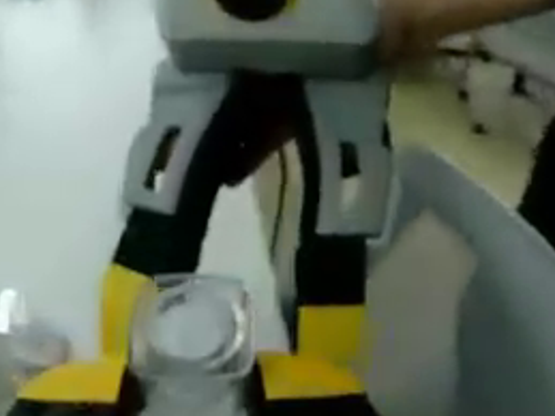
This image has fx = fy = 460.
Question: I need to know which is nearer the camera, point <528, 146> or point <58, 41>.
Answer: point <58, 41>

Question: I need to know which is nearer the camera, point <369, 176> or point <78, 269>.
Answer: point <369, 176>

Question: I need to know which is nearer the camera, point <52, 354> or point <65, 7>.
Answer: point <52, 354>

Question: Does the gap between the lens and point <331, 63> exceed 0.084 meters?
Answer: yes

Question: distance point <528, 146> and point <58, 41>
Use m.
Answer: ~2.251 meters

